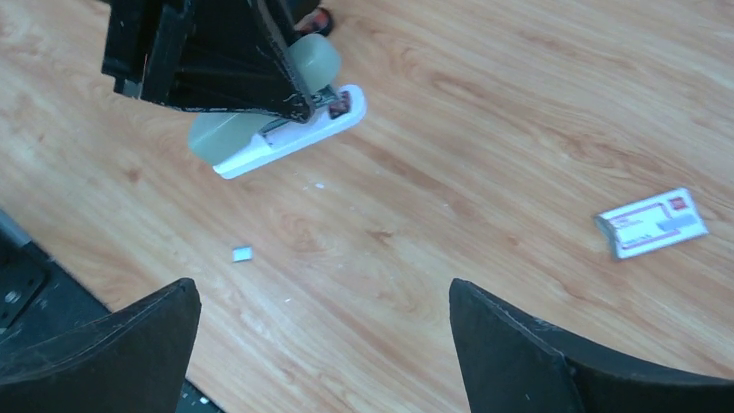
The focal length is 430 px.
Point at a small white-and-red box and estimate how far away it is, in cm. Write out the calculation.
Location: (652, 222)
Opposite edges: (643, 200), (659, 248)
Size in pixels = sqrt((659 - 643)^2 + (248 - 200)^2) = 51 px
Real size: about 4.0 cm
Depth = focal length * real size / size in pixels = 430 * 4.0 / 51 = 33.7 cm
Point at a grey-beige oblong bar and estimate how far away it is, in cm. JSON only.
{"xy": [274, 135], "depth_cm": 24.7}
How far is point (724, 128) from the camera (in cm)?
35.1
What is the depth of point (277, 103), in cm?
21.9
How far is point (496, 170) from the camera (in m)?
0.377
